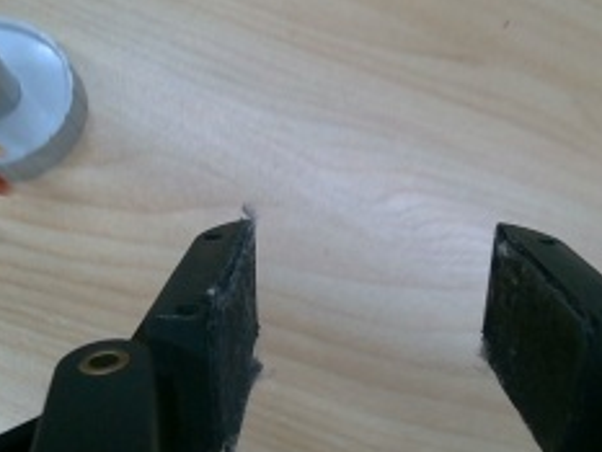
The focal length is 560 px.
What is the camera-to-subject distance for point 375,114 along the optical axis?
9.11 inches

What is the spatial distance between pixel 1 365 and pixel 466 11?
232 mm

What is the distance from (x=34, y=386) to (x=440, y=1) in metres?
0.223

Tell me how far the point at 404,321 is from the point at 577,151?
0.108 metres

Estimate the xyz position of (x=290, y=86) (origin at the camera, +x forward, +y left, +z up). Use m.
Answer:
(0.231, 0.004, 0.057)

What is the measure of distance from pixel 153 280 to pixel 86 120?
68 mm

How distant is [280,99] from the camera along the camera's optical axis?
22.9 centimetres

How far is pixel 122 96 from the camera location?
0.224 m

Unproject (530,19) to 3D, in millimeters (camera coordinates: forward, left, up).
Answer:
(251, -104, 93)

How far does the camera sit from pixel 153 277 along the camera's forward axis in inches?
8.07

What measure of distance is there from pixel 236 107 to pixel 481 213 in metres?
0.107

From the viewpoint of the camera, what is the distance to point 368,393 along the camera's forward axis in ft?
0.657

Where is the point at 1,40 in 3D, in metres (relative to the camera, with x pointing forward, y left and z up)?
(0.211, 0.109, 0.068)

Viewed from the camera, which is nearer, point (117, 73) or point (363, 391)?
point (363, 391)

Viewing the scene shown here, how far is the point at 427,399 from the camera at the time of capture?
20.1 cm

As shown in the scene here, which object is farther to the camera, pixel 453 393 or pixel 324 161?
pixel 324 161

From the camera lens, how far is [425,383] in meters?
0.203

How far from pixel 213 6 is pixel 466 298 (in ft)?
0.517

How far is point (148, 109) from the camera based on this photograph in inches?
8.79

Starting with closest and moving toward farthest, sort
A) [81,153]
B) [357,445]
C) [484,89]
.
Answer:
[357,445], [81,153], [484,89]

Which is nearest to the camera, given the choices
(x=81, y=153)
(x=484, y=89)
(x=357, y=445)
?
(x=357, y=445)

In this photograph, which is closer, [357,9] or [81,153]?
[81,153]

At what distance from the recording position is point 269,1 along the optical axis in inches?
9.49
